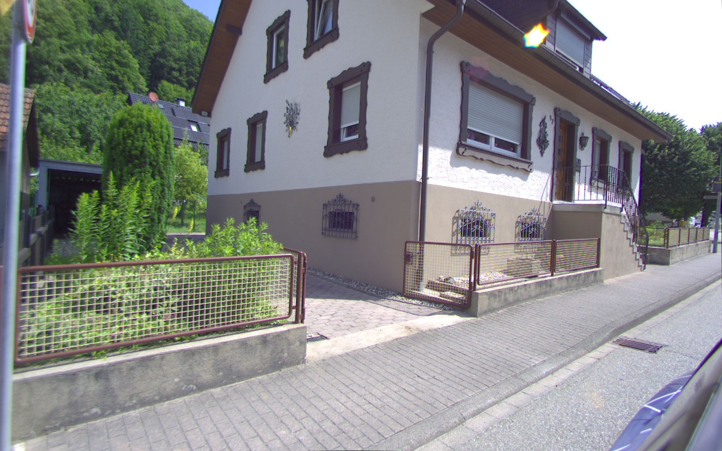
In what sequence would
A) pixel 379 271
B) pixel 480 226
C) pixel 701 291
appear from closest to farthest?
pixel 379 271 → pixel 480 226 → pixel 701 291

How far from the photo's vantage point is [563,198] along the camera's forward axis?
10.1 m

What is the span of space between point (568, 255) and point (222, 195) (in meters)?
11.3

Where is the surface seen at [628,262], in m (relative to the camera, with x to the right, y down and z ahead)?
(7.03, 1.04, 9.62)

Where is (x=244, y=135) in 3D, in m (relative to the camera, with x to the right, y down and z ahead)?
(-3.67, -2.71, 12.27)

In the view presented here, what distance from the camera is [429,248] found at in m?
6.12

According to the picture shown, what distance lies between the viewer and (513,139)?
8.30 metres

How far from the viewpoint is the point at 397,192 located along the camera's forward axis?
6507 mm

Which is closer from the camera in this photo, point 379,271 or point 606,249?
point 379,271

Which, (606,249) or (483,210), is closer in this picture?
(483,210)

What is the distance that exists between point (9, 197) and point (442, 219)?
33.7 ft

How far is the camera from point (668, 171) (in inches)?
1046

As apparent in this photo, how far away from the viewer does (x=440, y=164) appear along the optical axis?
666 cm

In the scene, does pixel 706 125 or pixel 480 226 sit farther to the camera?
pixel 706 125

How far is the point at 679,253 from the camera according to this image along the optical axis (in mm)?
12835

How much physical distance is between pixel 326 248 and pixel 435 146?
3194 mm

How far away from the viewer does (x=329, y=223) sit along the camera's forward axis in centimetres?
813

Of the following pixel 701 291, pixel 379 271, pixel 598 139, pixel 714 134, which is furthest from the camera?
pixel 714 134

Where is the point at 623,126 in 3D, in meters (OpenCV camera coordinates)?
(8.77, -2.98, 12.23)

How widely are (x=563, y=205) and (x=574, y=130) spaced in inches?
89.3

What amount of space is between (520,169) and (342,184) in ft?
13.1

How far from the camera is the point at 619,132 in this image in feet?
39.7

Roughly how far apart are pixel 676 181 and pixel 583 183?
79.9 feet
